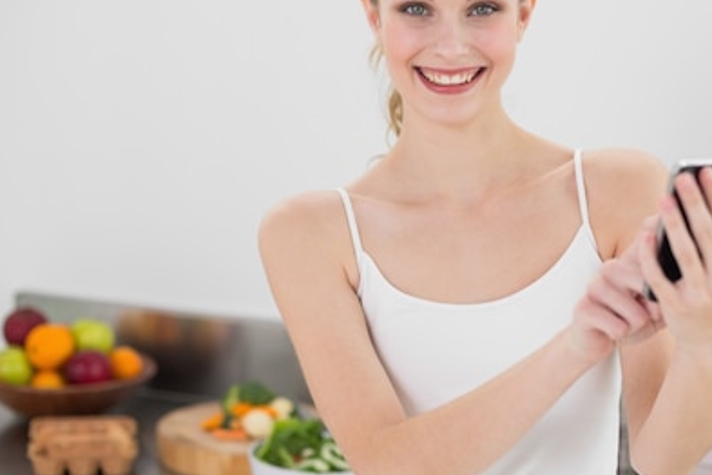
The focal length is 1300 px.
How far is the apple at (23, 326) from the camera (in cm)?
214.1
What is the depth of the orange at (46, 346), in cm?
210.2
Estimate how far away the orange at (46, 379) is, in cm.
208.6
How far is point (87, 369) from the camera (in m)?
2.09
